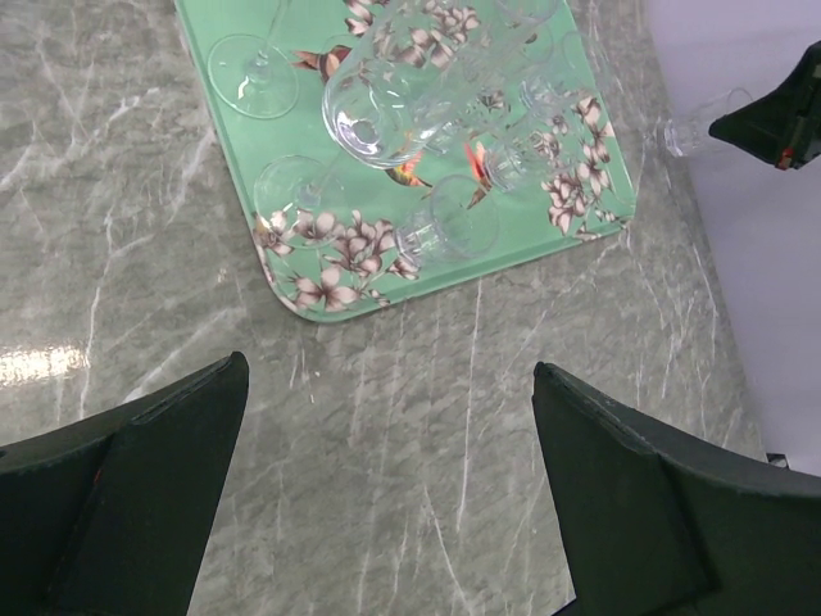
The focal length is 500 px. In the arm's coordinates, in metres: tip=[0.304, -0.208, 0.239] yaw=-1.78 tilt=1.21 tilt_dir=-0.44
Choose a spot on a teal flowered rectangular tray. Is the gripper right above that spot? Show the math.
Teal flowered rectangular tray: at (343, 279)
Where the gripper would land: (228, 410)
Gap right in the image ~ 0.075 m
Gap up in the image ~ 0.104 m
Image right, in the arm's axes = (cos(yaw), sin(yaw)) = (cos(-1.78), sin(-1.78)) = (-0.208, -0.978)
Image up, in the arm's axes = (-sin(yaw), cos(yaw)) = (0.978, -0.208)
Move = gap right * image right + gap up * image up = 0.075 * (-0.208, -0.978) + 0.104 * (0.978, -0.208) = (0.086, -0.095) m
New position = tip + move = (0.304, -0.208) + (0.086, -0.095) = (0.390, -0.303) m
Length of the move = sqrt(0.086**2 + (-0.095)**2) = 0.128 m
Lined up (within 0.02 m)? 0.128 >= 0.02, so no
